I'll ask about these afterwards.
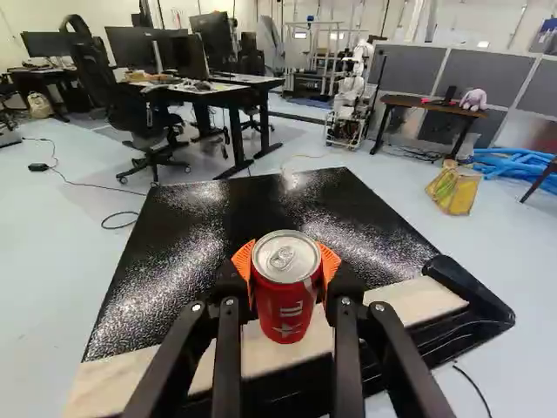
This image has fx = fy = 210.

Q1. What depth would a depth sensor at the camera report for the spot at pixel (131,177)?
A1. About 205 centimetres.

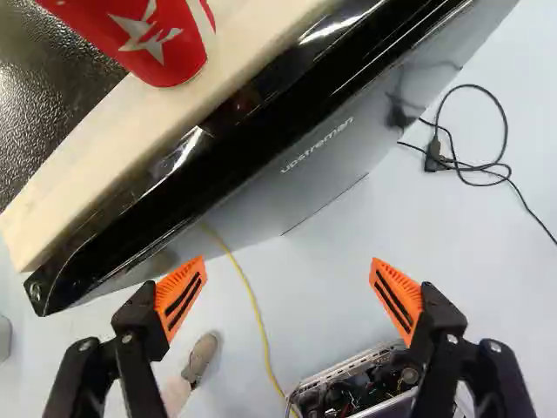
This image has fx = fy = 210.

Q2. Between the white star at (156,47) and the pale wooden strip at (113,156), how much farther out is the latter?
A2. About 4 centimetres.

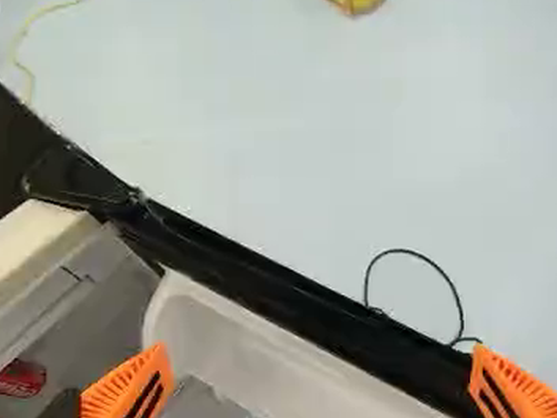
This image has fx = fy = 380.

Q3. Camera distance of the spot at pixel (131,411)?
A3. About 14 centimetres.

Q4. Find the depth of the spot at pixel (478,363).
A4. About 16 centimetres.

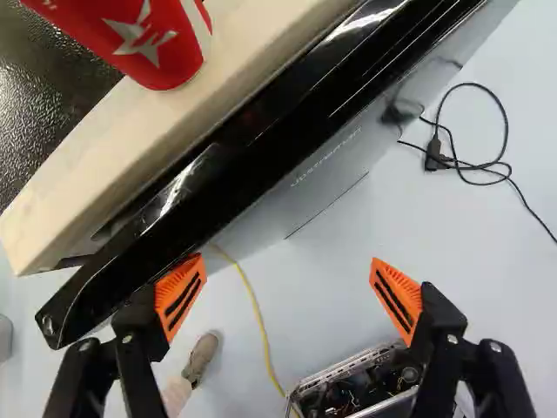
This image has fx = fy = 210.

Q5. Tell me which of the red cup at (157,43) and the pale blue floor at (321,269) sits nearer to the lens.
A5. The red cup.

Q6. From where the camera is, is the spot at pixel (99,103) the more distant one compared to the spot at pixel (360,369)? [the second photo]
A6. No.

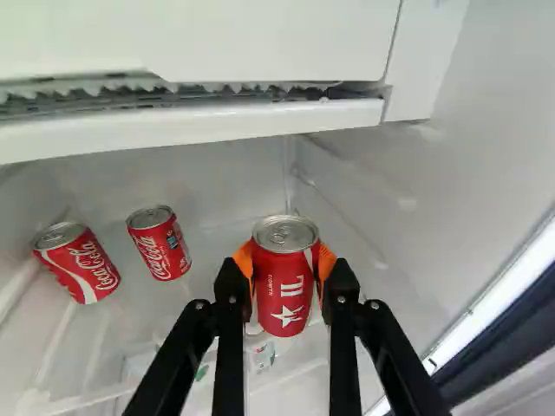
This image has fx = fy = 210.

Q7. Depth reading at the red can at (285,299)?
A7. About 17 centimetres.

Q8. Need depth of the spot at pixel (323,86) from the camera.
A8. About 13 centimetres.

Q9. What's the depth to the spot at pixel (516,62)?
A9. About 10 centimetres.

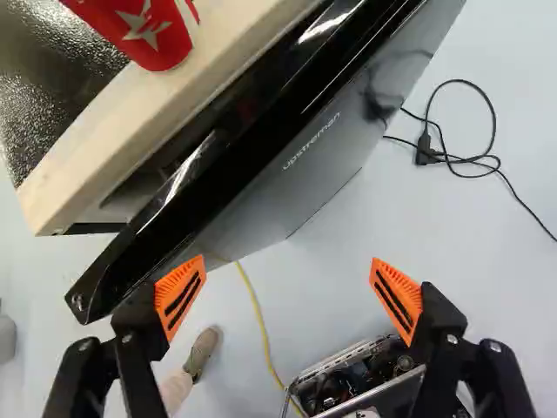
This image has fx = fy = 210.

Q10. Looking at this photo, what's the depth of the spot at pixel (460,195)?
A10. About 83 centimetres.

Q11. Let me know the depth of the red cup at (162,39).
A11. About 12 centimetres.

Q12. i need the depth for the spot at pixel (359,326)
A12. About 87 centimetres.

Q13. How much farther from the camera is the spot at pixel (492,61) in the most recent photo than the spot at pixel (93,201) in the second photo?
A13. 67 centimetres.

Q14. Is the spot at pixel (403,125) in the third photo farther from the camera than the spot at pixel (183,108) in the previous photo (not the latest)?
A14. Yes.

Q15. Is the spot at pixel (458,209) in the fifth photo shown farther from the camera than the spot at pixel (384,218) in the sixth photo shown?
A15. No.

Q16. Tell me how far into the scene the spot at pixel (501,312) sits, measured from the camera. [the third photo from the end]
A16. About 78 centimetres.

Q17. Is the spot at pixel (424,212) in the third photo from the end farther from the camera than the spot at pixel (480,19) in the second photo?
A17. Yes.

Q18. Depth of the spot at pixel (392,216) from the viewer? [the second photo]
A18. About 85 centimetres.

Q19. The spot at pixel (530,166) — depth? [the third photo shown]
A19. About 125 centimetres.

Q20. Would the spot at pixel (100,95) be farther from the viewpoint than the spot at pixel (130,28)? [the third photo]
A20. No.

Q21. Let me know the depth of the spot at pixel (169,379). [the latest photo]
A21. About 79 centimetres.

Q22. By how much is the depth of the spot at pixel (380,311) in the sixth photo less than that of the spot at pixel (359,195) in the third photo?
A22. 42 centimetres.

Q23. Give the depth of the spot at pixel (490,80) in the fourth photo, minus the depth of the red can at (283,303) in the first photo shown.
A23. 62 centimetres.

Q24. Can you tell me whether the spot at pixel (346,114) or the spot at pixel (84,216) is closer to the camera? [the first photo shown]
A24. The spot at pixel (84,216).

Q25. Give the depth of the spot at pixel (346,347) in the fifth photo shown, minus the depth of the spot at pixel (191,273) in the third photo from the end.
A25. -6 centimetres.

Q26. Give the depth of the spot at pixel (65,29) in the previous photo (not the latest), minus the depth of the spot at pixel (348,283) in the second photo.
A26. -80 centimetres.

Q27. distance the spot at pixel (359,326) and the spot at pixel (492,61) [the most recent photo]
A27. About 121 centimetres.

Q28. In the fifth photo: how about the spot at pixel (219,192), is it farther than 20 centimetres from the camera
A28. Yes.

